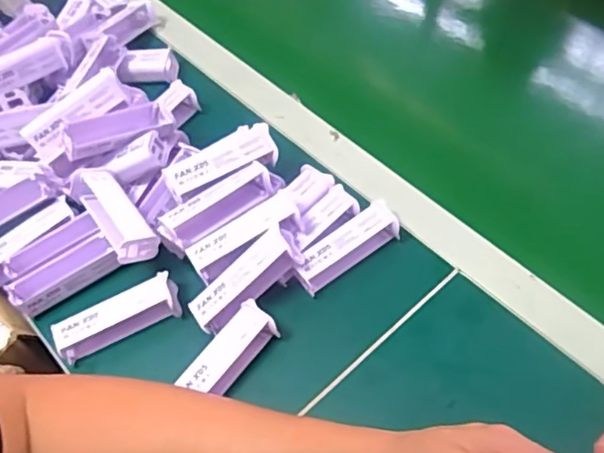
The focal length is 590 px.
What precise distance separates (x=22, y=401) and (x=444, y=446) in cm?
26.2

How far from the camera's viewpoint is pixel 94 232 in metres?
0.55

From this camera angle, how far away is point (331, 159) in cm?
61.3

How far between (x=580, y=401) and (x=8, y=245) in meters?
0.51

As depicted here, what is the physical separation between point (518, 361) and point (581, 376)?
4.7cm

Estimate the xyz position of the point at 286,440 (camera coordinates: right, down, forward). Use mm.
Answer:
(-9, 129, 349)

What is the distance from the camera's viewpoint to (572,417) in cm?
40.6

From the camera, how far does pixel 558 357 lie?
44.3 cm

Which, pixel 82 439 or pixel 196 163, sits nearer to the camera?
pixel 82 439

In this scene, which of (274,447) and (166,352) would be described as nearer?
(274,447)

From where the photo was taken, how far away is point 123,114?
58.5cm

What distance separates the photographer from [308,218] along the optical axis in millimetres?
528

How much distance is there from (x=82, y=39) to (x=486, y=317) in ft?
1.76

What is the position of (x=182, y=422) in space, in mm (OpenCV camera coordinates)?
(-74, 122, 366)

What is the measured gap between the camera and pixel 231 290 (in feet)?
1.61

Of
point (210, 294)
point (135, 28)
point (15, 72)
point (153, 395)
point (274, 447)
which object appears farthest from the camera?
point (135, 28)

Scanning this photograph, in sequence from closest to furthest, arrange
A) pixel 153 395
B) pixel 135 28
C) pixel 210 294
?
1. pixel 153 395
2. pixel 210 294
3. pixel 135 28

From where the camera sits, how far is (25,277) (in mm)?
540

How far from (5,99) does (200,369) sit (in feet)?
1.16

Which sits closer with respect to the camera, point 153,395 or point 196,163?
point 153,395

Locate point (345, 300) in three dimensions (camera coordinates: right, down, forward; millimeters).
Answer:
(38, 64, 506)

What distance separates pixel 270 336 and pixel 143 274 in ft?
0.41

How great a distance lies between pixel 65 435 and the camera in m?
0.37
